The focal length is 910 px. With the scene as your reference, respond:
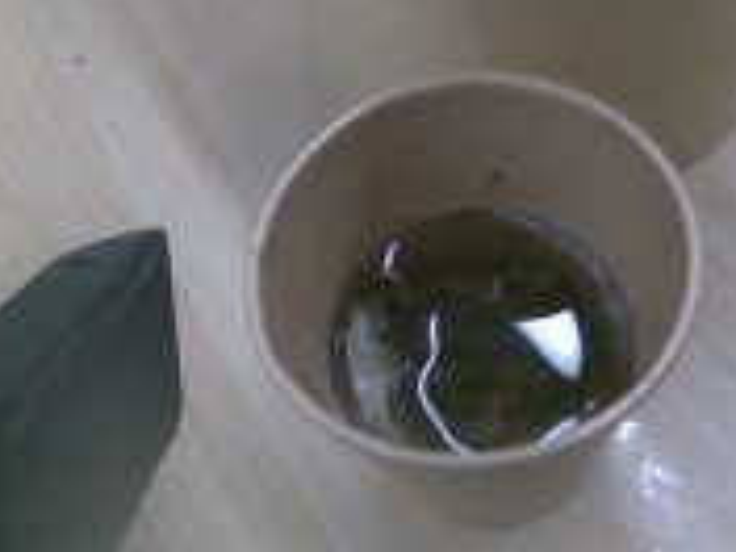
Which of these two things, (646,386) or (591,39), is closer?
(646,386)

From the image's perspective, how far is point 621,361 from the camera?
6.76 inches

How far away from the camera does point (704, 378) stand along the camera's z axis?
0.215 meters

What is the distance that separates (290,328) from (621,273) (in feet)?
0.214

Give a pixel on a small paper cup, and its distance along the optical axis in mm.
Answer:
(483, 290), 185 mm

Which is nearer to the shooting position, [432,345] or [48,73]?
[432,345]

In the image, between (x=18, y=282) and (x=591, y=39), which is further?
(x=18, y=282)

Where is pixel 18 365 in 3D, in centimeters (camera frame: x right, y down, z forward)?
(-2.7, 0.7, 7.4)

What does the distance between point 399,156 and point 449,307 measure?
0.106 feet

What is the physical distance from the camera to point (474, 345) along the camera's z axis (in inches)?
7.08

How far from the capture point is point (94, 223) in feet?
0.872

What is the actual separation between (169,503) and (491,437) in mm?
91

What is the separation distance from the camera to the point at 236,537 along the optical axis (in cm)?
21.7

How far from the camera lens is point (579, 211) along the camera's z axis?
0.589 feet

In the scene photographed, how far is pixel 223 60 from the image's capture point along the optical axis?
28.8cm

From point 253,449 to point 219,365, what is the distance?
25mm

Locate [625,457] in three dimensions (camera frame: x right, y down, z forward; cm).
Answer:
(6.0, 4.2, 20.9)

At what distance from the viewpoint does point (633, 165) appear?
156 mm
